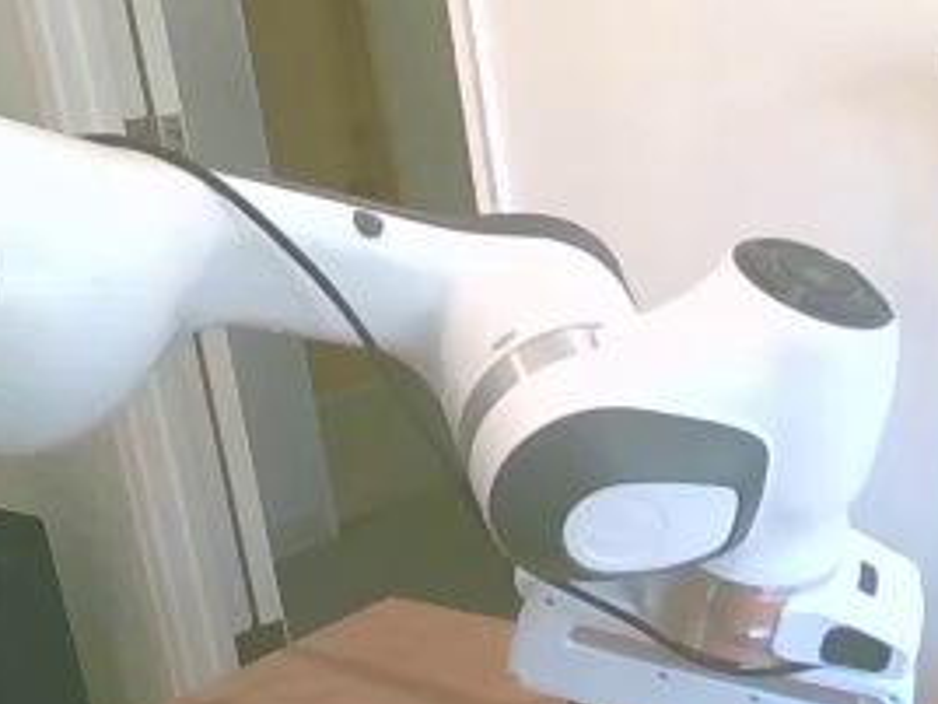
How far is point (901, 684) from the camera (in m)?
0.626
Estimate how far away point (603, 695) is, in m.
0.679
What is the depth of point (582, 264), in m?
0.595
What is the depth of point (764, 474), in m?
0.545
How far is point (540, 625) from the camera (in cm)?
66.2
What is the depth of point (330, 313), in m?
0.575
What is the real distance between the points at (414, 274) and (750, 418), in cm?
15.7
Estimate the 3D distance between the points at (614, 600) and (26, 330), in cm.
31.4
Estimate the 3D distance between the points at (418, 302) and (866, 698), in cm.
27.4
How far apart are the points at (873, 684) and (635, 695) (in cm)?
11.7
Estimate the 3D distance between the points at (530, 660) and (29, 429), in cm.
30.7
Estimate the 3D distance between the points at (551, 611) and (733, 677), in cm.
9.2
